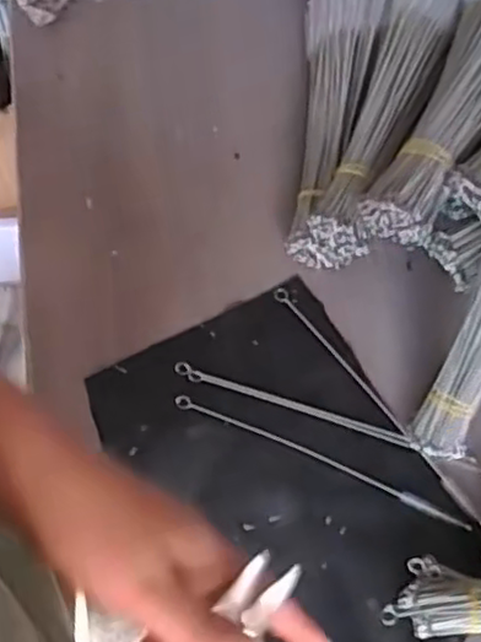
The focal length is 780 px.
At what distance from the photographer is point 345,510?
0.582 m

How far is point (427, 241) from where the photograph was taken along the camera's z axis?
0.570 metres

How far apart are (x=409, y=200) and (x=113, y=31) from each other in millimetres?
341

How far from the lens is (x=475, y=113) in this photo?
0.577 meters

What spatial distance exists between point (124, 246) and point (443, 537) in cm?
33.6

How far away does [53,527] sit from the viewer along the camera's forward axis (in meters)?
0.307

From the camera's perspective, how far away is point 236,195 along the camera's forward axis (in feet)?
2.198

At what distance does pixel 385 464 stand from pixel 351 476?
2.8cm

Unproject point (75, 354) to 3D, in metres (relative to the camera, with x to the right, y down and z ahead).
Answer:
(-0.132, 0.027, 0.618)

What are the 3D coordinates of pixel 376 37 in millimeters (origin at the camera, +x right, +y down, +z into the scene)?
(106, -222, 646)

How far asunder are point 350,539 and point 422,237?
225 millimetres

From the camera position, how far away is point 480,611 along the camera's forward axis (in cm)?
52.2

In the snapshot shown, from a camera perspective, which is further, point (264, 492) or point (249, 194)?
point (249, 194)

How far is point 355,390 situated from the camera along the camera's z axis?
61.3 cm

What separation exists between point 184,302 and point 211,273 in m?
0.033

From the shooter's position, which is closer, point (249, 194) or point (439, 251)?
point (439, 251)

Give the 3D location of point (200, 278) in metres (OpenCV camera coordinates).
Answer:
(-0.034, -0.034, 0.650)

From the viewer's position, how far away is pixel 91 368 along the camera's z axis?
61.5 cm

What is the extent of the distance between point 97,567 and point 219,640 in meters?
0.058

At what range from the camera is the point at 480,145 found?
568 mm
